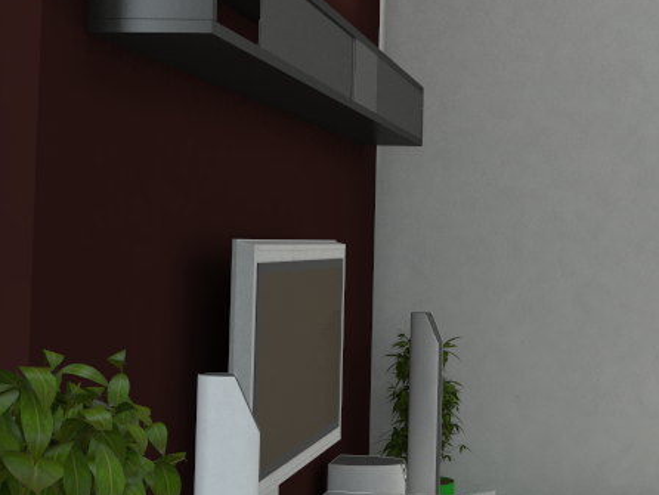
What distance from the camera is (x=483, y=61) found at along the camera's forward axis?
697cm

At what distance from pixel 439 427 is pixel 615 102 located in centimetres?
201

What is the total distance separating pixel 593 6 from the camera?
6845mm

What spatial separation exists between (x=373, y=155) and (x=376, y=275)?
0.65m

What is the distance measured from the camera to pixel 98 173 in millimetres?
3280

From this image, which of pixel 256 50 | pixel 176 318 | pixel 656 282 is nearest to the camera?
pixel 256 50

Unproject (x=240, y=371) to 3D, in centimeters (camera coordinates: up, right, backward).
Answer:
(-36, -26, -396)

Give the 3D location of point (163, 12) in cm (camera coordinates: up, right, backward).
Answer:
(55, -39, -314)

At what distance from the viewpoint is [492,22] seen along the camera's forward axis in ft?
22.8

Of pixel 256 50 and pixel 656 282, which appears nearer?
pixel 256 50

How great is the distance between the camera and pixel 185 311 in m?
3.97

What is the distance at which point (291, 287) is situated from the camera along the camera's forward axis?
4.43 metres

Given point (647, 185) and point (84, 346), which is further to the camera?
point (647, 185)

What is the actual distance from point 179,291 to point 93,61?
0.91 metres

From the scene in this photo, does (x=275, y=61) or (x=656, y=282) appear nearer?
(x=275, y=61)

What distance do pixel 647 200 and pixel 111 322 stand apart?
13.4 feet

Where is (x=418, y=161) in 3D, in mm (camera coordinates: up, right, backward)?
(461, 480, -7039)

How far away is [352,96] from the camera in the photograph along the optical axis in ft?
15.9

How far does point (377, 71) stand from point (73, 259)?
241 cm

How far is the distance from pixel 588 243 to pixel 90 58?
415 cm

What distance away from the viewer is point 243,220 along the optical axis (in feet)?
14.9

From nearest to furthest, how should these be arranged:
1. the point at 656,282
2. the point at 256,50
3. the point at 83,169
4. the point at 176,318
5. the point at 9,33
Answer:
1. the point at 9,33
2. the point at 83,169
3. the point at 256,50
4. the point at 176,318
5. the point at 656,282

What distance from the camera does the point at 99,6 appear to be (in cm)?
317
